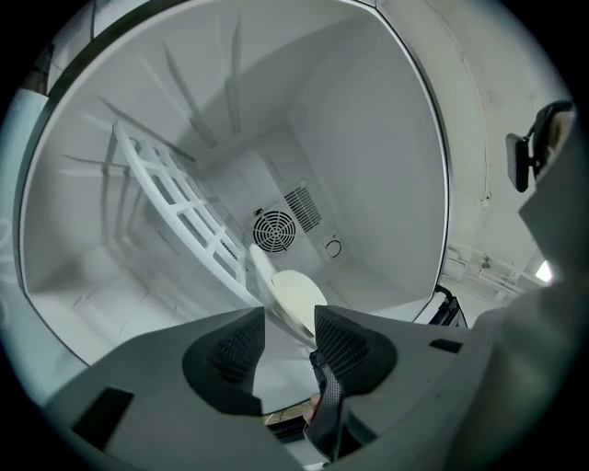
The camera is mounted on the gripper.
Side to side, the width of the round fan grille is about 7.9 cm.
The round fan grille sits 24.4 cm from the camera.
